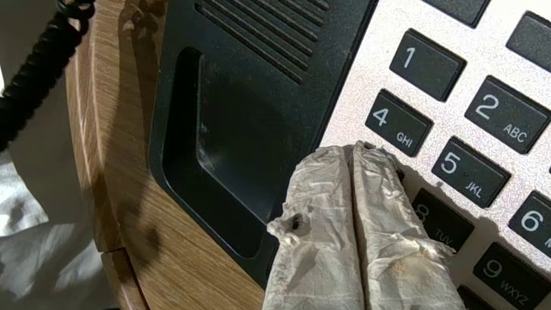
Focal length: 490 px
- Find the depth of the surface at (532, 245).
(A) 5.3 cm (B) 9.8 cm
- B
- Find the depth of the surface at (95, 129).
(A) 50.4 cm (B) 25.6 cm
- B
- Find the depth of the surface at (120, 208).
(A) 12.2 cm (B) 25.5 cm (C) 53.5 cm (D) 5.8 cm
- B
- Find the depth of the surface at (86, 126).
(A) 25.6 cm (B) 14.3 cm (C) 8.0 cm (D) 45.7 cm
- A
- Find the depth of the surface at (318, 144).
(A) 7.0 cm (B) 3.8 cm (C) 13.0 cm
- C
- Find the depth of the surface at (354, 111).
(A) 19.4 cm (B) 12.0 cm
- B
